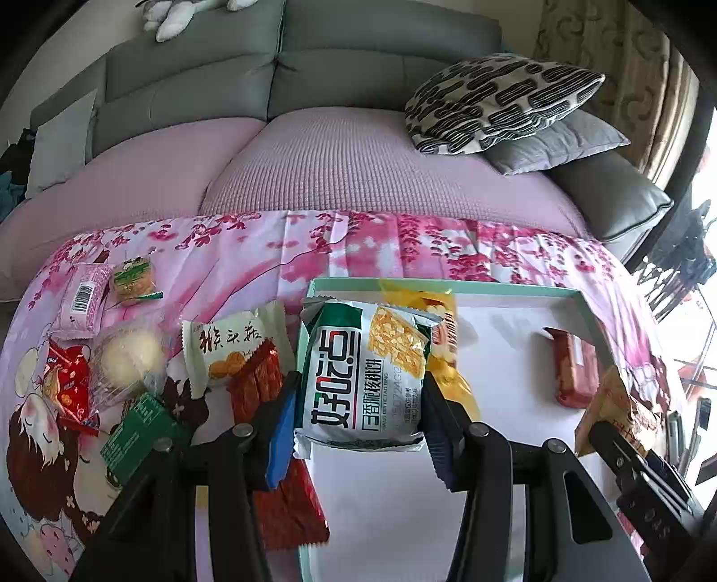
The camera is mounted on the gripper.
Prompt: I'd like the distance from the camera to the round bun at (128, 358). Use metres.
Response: around 0.144 m

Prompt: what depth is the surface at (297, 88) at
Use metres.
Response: around 0.609 m

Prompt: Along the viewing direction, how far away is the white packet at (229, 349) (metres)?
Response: around 0.178 m

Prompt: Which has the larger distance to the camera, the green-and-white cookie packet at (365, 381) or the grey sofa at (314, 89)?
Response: the grey sofa

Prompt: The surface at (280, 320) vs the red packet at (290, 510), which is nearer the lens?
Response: the red packet at (290, 510)

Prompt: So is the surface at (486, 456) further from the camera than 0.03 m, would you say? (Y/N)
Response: Y

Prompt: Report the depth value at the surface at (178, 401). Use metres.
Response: around 0.165 m

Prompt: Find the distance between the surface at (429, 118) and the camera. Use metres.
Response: around 0.412 m

